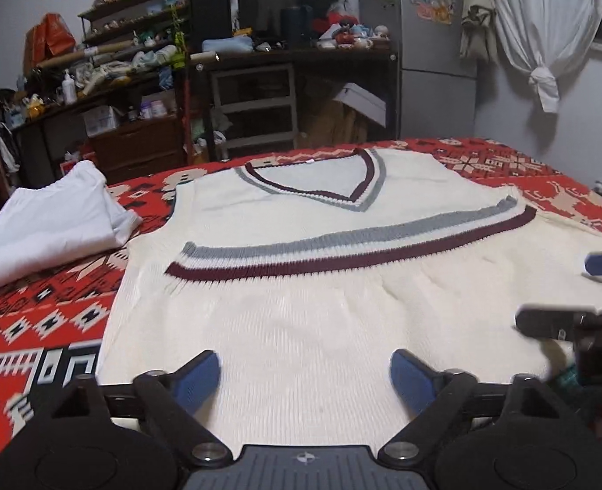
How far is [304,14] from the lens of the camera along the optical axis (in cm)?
126.3

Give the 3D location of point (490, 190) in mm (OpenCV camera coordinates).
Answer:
(229, -71, 343)

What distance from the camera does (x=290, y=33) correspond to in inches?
51.76

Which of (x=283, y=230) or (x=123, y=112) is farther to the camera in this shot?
(x=123, y=112)

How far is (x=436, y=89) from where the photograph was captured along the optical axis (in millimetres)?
1496

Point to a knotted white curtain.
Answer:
(539, 39)

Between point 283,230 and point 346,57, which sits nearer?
point 283,230

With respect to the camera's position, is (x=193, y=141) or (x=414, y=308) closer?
(x=414, y=308)

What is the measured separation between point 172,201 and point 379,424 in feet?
1.159

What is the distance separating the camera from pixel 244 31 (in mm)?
1406

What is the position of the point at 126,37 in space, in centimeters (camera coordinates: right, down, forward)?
(-100.3, -123.4, 139.1)

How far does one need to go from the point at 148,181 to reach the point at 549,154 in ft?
5.482

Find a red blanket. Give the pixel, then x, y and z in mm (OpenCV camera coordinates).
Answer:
(44,316), at (-221, 54, 208)

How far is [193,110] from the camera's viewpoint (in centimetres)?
146.1

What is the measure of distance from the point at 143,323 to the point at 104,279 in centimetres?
10.8

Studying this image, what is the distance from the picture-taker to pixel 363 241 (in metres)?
0.253

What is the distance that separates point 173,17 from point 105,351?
1.809m

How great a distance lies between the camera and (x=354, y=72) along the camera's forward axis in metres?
1.557

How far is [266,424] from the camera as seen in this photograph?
0.415ft
